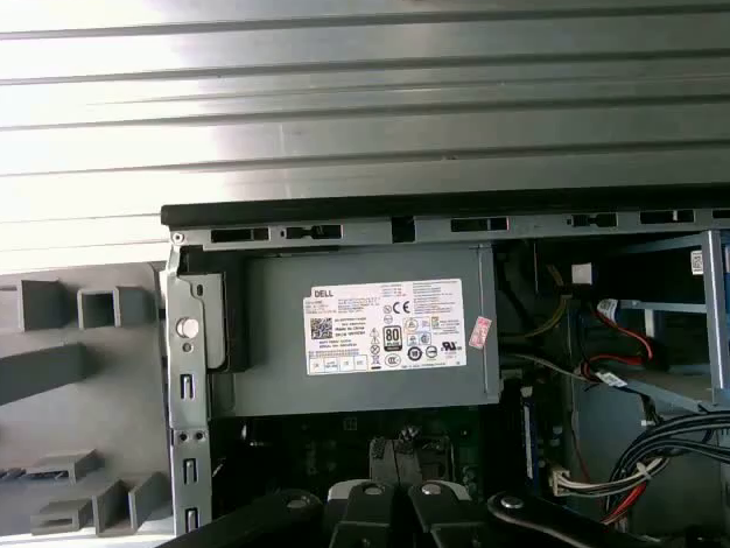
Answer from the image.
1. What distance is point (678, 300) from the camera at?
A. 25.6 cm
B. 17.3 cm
A.
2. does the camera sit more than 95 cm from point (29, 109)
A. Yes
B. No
B.
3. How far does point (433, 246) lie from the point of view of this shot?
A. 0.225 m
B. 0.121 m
A.
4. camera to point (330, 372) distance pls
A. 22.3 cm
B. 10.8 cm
A.
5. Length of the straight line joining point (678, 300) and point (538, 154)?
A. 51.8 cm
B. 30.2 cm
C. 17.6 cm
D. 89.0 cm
C.
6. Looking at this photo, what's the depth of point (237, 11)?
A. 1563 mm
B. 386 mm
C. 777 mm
B.
